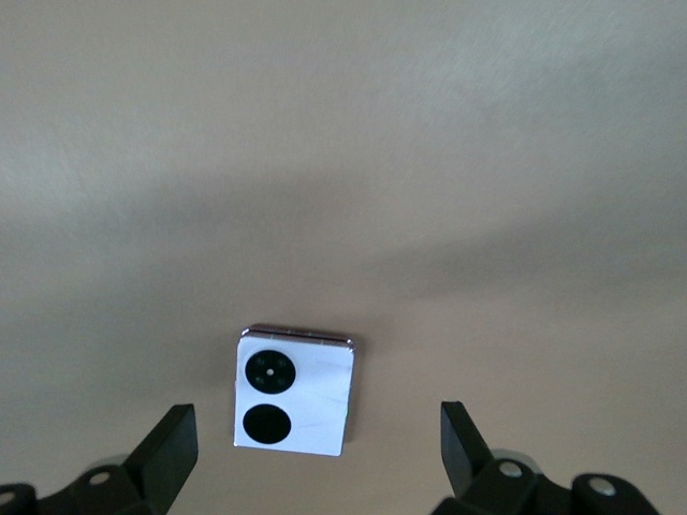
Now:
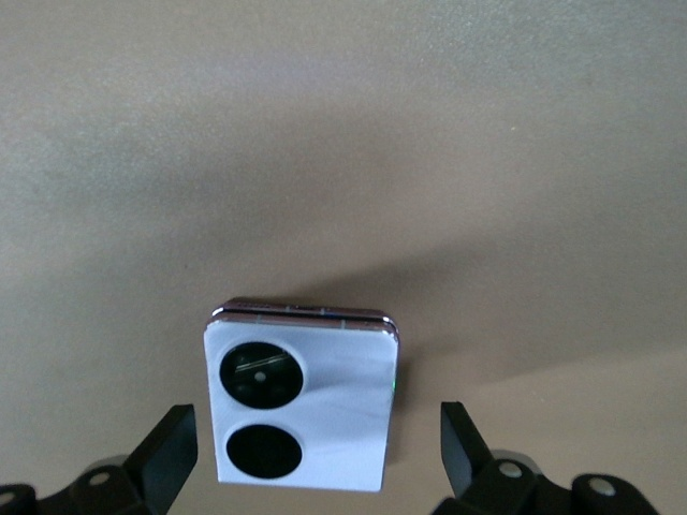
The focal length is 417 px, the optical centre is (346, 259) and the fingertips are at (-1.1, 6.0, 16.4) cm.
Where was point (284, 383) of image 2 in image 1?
[284, 377]
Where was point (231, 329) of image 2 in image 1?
[254, 342]
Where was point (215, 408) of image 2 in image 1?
[239, 392]
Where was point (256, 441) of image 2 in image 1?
[262, 416]
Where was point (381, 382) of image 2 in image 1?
[343, 379]
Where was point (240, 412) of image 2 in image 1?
[255, 395]
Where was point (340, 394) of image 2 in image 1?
[318, 386]
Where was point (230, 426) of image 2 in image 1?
[247, 405]
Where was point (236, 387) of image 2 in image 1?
[254, 378]
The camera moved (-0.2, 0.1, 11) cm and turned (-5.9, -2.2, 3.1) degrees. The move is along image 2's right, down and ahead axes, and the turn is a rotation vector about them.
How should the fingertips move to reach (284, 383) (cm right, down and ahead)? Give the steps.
In image 1: (284, 377)
Lens distortion: small
Without the rotation = (284, 377) rotated by (5.9, 2.2, -3.1) degrees = (307, 334)
Shift in y = 334 - 383 = -49 px
Pixels from centre = 334 - 259 = 75 px
Depth = (focal length * move down - pixels from centre * move ahead) / shift = (417 * 0.1 - 75 * 11) / (-49) = (41.7 - 825) / (-49) = -783.3 / (-49) = 16.0 cm
Right of the camera = (x - centre x) * depth / focal length = (284 - 346) * 16.0 / 417 = -2.4 cm
Down from the camera = (y - centre y) * depth / focal length = (383 - 259) * 16.0 / 417 = 4.8 cm
Offset = (right, down, depth) - fingertips = (-2.4, 4.8, 16.0) - (-1.1, 6.0, 16.4) = (-1.3, -1.2, -0.4) cm
Between the fingers? maybe
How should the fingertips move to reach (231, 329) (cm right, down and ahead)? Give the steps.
In image 1: (254, 342)
Lens distortion: small
Without the rotation = (254, 342) rotated by (5.9, 2.2, -3.1) degrees = (275, 302)
Shift in x = 275 - 231 = 44 px
Pixels from centre = 275 - 346 = -71 px
Depth = (focal length * move right - pixels from centre * move ahead) / shift = (417 * (-0.2) - (-71) * 11) / 44 = (-83.4 - (-781)) / 44 = 697.6 / 44 = 15.9 cm
Right of the camera = (x - centre x) * depth / focal length = (231 - 346) * 15.9 / 417 = -4.4 cm
Down from the camera = (y - centre y) * depth / focal length = (329 - 259) * 15.9 / 417 = 2.7 cm
Offset = (right, down, depth) - fingertips = (-4.4, 2.7, 15.9) - (-1.1, 6.0, 16.4) = (-3.3, -3.3, -0.5) cm
Between the fingers? no
